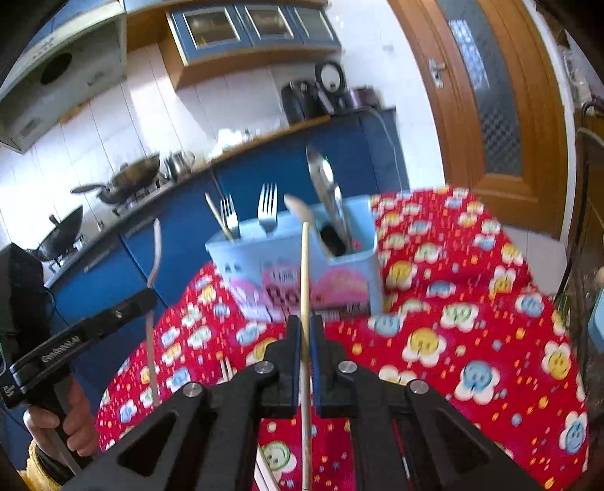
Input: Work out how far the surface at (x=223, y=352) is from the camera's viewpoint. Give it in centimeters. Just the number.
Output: 24.9
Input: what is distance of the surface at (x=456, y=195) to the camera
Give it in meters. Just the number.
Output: 0.384
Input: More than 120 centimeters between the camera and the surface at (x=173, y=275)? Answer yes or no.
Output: no
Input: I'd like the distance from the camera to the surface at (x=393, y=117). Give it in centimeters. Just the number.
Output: 128.9
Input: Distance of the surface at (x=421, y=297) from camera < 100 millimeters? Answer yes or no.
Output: no
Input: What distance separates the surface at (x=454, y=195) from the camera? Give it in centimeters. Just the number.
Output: 38.7
